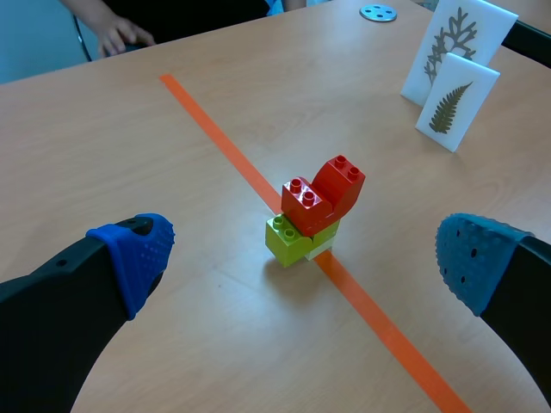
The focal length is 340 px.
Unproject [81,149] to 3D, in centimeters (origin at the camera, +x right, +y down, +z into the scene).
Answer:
(-24.5, -7.9, 41.7)

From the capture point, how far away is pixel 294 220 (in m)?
0.290

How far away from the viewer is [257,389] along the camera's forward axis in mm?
269

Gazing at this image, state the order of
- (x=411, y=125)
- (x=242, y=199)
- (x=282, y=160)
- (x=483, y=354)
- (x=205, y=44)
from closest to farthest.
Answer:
(x=483, y=354)
(x=242, y=199)
(x=282, y=160)
(x=411, y=125)
(x=205, y=44)

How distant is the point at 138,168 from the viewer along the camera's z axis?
1.318 ft

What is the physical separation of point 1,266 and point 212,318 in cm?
21.2

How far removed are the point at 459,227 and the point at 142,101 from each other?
0.481 m

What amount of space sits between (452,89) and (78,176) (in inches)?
18.08

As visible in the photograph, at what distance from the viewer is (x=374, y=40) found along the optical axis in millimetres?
618

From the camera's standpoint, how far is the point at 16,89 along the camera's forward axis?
48.2cm

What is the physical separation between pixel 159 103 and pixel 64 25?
66.6 cm

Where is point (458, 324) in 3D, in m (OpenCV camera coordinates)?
(0.165, 0.102, 0.307)

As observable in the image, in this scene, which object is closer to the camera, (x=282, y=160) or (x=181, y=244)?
(x=181, y=244)

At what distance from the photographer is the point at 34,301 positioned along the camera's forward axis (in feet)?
0.212

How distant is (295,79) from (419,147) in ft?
0.710

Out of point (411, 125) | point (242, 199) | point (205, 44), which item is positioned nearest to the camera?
point (242, 199)

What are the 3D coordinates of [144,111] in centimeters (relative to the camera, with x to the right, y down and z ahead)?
(-18.5, -14.0, 46.4)

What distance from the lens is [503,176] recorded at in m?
0.427

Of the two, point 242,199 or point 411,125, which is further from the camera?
point 411,125

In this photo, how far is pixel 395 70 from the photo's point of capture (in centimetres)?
56.1

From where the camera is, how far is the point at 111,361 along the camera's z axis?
27.6 cm

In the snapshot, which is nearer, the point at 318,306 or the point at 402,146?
the point at 318,306

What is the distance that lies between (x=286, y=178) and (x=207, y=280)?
0.154 meters
